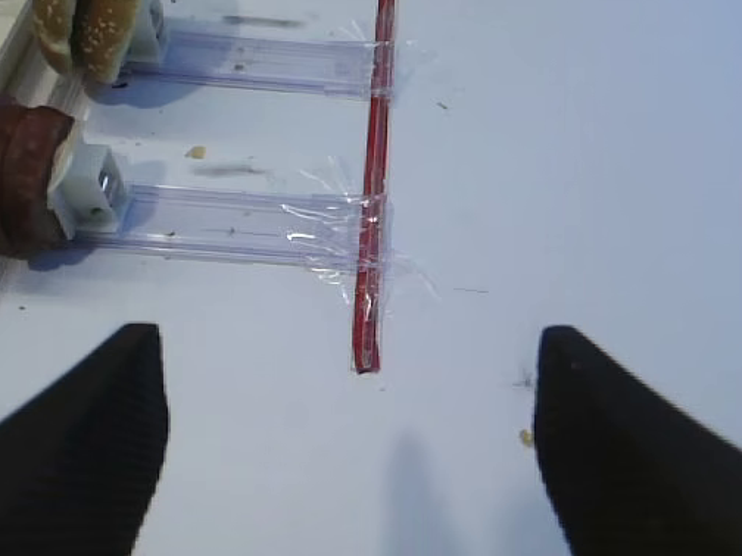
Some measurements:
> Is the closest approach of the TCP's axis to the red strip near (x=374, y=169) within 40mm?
No.
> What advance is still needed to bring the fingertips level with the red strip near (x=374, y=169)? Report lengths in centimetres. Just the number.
24.0
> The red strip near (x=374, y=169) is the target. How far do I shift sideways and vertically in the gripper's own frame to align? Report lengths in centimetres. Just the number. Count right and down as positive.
(1.3, 5.4)
